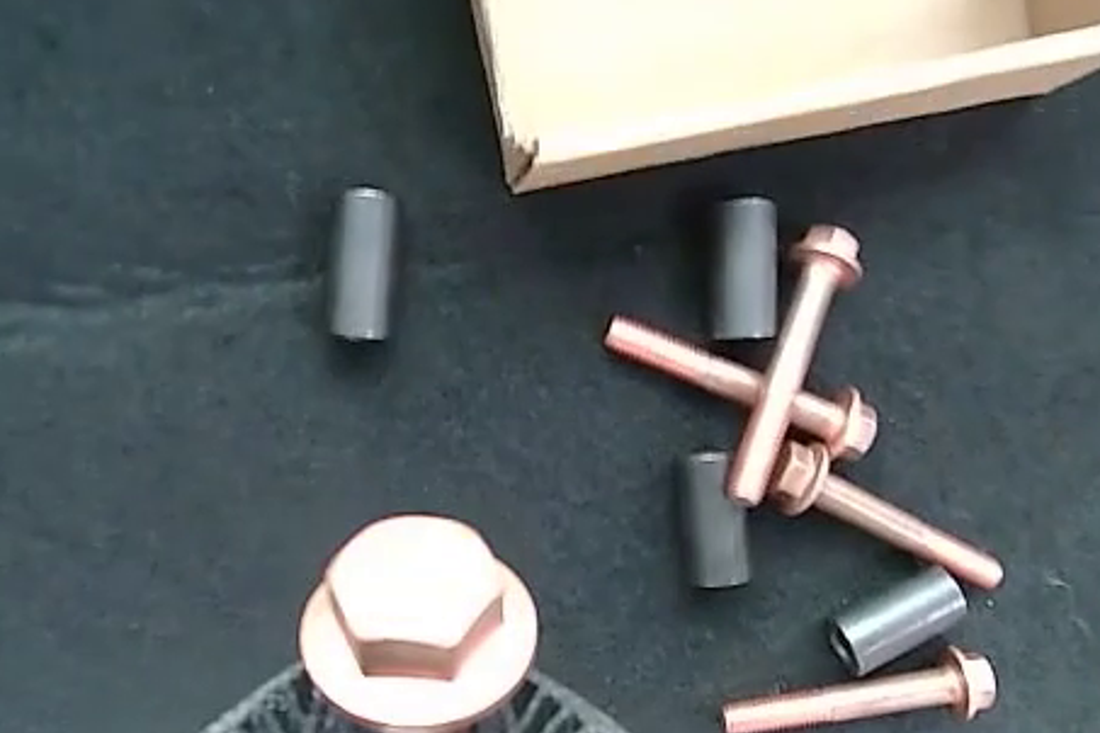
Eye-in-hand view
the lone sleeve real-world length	3.9 cm
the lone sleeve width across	1.7 cm
